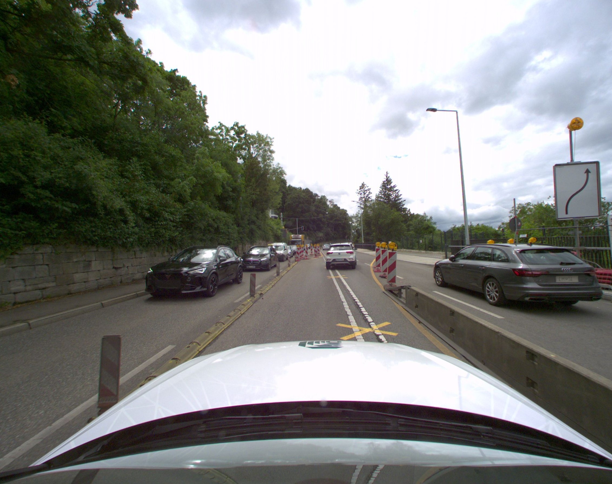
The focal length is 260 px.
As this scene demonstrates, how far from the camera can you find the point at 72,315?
5883 millimetres

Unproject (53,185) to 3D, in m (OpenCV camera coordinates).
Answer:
(-6.50, -1.44, 7.07)

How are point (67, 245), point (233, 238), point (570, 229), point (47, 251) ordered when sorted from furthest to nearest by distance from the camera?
1. point (570, 229)
2. point (233, 238)
3. point (67, 245)
4. point (47, 251)

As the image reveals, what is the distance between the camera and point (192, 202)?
46.3 feet

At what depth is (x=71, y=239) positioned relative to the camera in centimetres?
789

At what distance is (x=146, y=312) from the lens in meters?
6.19

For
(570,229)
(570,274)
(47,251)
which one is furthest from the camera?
(570,229)

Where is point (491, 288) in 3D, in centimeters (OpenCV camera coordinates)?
(440, 108, 603)

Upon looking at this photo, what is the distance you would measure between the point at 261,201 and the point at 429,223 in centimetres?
2352

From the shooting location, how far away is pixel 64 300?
6.92 metres

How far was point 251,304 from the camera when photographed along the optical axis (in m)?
6.75

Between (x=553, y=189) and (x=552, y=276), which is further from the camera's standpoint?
(x=553, y=189)

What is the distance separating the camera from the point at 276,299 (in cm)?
759

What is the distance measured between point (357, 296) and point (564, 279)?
4.51 m

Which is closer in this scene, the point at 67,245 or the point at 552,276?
the point at 552,276

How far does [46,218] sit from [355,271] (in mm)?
12221

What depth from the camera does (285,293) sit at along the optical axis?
27.6 ft

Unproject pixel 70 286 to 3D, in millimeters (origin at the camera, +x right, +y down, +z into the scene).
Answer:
(-6608, 1248, 7704)

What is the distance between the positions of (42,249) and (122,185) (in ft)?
9.76

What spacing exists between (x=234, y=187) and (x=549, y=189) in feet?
66.6

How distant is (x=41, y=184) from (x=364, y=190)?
66.2 meters

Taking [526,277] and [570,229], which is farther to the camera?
[570,229]

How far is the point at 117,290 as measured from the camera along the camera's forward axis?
848 cm
